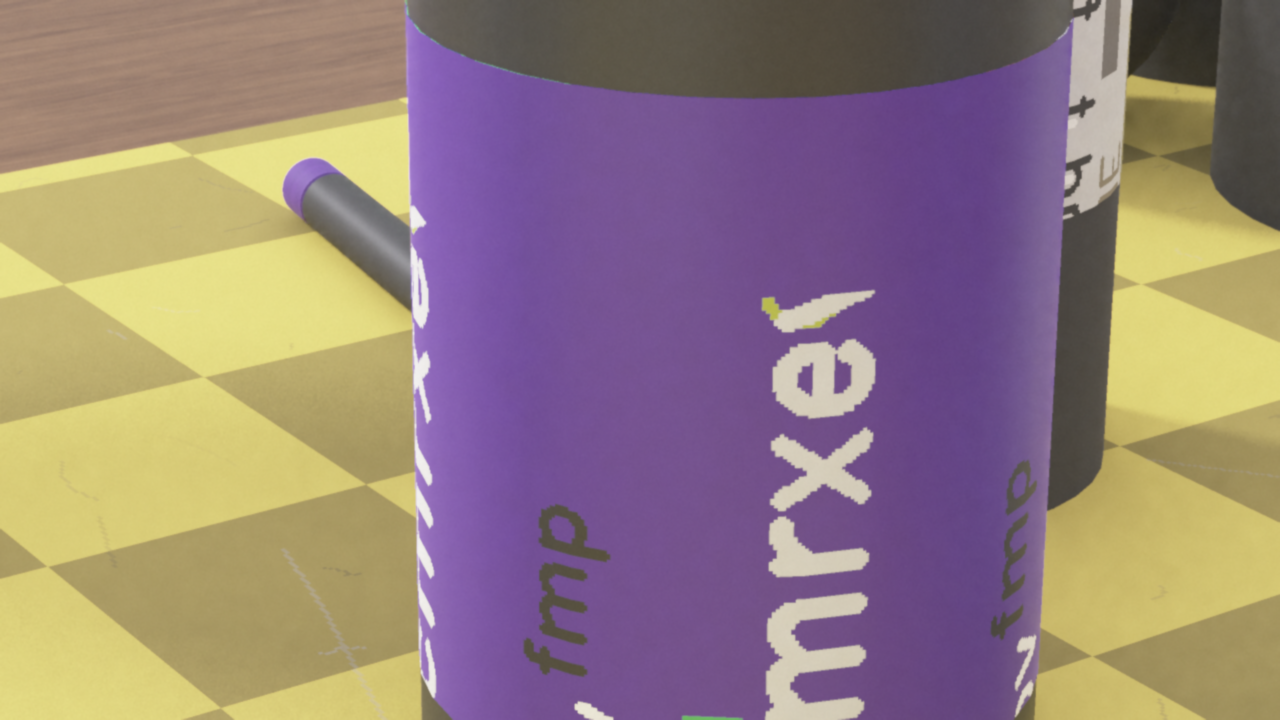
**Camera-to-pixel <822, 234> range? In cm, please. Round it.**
roughly 31 centimetres

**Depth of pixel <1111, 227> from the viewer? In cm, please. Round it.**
roughly 43 centimetres

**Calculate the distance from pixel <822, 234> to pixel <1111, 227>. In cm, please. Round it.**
roughly 13 centimetres

